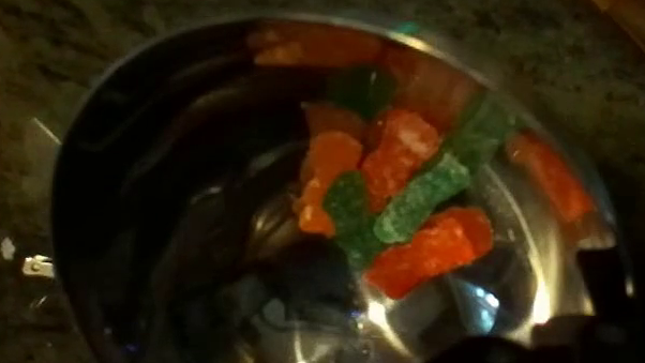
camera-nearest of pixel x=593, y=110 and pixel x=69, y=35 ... pixel x=593, y=110
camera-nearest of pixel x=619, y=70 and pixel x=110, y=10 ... pixel x=619, y=70
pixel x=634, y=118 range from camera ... 32 centimeters
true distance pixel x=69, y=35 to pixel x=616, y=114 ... 24 centimeters
